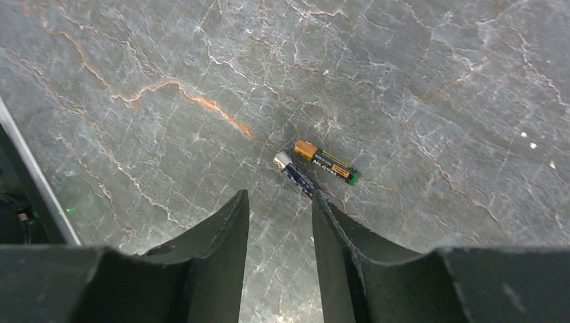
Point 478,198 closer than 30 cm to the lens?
yep
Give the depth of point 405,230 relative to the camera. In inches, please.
7 in
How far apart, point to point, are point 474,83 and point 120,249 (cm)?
27 cm
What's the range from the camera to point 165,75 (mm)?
215 mm
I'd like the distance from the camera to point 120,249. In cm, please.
22 cm
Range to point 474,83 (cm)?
16 cm
